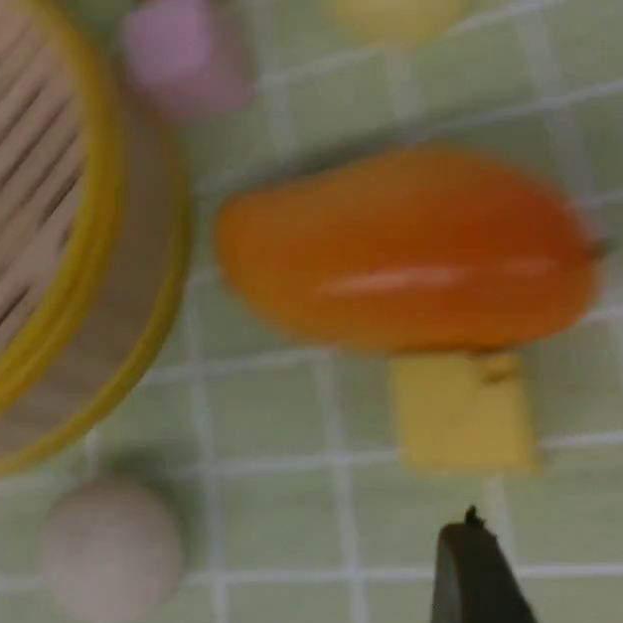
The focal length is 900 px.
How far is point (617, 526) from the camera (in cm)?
27.5
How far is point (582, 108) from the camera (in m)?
0.31
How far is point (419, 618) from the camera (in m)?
0.29
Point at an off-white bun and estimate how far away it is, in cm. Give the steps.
Position in the image: (111, 530)
Edges: (99, 479), (124, 622)
Apparent size = √((124 − 99)² + (622 − 479)²) = 145 px
Physical size ≈ 5.2 cm
Distance from the camera = focal length × physical size / apparent size = 900 × 5.2 / 145 = 32.3 cm
